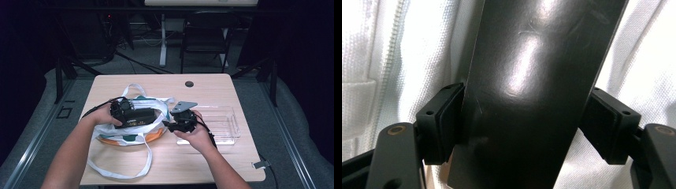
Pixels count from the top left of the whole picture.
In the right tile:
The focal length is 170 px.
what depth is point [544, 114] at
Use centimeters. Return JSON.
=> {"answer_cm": 6.5}
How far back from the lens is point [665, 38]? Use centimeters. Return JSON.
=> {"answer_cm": 8.4}
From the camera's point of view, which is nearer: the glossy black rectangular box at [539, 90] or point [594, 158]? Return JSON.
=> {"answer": "glossy black rectangular box at [539, 90]"}
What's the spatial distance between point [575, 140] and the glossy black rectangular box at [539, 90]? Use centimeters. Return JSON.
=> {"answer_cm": 7.1}
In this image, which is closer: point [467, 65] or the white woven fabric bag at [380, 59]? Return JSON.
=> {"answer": "white woven fabric bag at [380, 59]"}
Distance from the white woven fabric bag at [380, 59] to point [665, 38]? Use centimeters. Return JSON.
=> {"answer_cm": 12.9}
